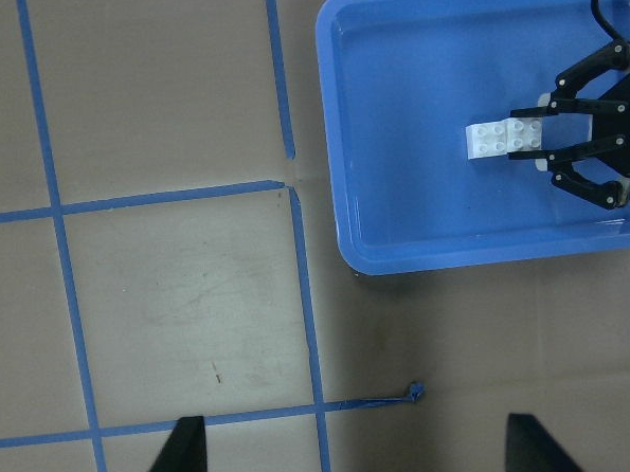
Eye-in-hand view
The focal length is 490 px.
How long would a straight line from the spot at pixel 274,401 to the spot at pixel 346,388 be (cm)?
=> 7.8 cm
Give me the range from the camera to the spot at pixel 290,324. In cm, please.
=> 51.3 cm
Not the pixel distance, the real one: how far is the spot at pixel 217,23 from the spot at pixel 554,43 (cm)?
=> 33.1 cm
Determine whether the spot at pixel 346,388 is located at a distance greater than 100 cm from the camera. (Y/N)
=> N
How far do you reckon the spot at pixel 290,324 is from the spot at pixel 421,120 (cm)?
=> 24.8 cm
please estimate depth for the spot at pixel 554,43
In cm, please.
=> 47.9 cm
